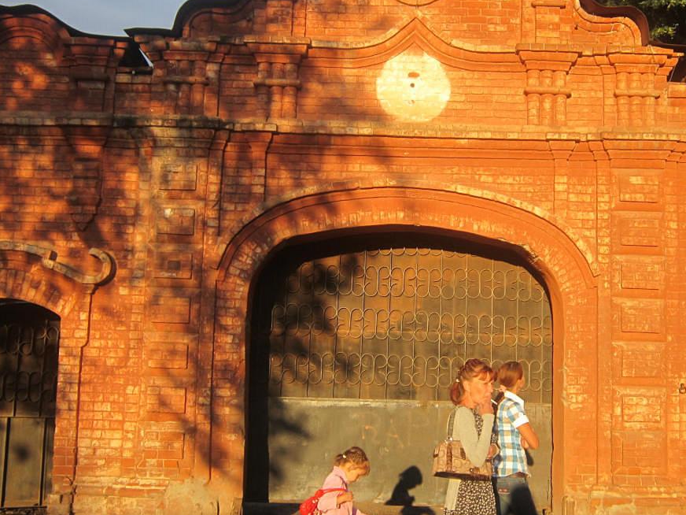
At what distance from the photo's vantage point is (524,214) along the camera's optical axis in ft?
27.4

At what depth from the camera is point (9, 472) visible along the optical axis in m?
9.12

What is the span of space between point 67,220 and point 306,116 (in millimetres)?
2693

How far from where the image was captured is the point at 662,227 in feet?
26.9

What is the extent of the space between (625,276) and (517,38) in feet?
9.01

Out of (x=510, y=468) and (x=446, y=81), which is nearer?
(x=510, y=468)

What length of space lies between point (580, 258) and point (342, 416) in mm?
3084

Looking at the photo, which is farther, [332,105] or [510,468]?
[332,105]

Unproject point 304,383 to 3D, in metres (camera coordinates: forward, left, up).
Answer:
(9.08, 0.42, -1.38)

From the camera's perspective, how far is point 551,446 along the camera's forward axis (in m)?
8.84

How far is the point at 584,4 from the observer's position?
8603mm

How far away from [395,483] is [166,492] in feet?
8.10

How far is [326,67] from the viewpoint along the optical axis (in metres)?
8.58

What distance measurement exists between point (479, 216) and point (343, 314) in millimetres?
1888

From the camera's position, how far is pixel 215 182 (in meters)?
8.47

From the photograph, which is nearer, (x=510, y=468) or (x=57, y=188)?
(x=510, y=468)

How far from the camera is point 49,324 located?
30.0 feet

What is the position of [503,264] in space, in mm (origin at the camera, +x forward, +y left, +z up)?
(9108, -1814, -76)

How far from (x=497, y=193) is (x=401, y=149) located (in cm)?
110

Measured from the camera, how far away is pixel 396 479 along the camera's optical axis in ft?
29.8

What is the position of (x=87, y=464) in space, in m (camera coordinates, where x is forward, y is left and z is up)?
(8.37, 2.51, -2.04)
